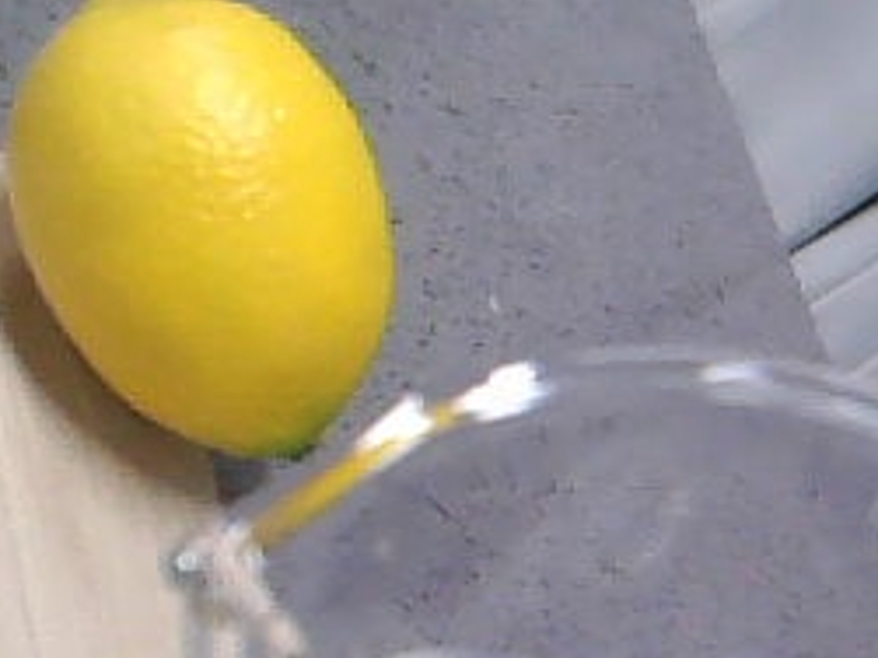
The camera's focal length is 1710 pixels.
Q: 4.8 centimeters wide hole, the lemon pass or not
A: no
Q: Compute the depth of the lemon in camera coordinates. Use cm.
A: 28
